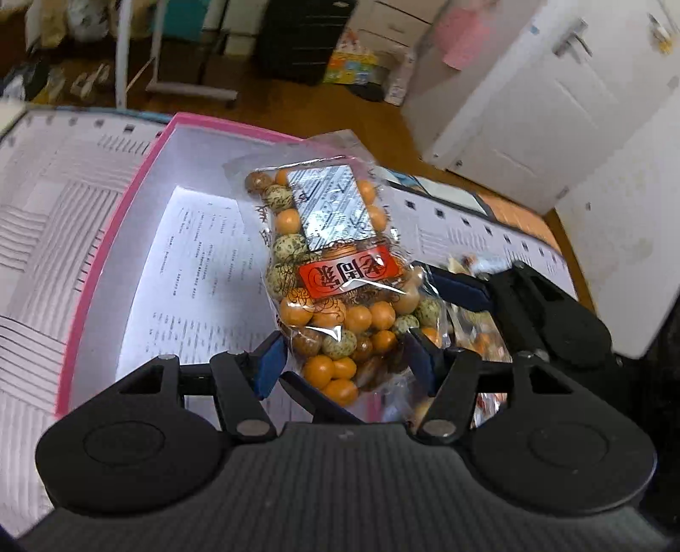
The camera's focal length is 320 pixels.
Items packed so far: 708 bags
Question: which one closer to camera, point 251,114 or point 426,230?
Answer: point 426,230

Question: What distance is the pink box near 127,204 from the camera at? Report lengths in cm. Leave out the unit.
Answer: 20.3

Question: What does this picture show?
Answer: A black robot gripper holds a clear bag of round orange, brown and speckled snacks over a pink-rimmed box on a table, with a room and a white door behind.

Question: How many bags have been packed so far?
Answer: 708 bags

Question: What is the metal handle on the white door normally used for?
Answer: Opening and closing the door

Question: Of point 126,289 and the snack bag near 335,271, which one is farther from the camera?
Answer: point 126,289

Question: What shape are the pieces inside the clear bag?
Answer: Mostly round, like small balls

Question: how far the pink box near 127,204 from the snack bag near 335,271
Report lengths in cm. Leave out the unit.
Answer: 18.0

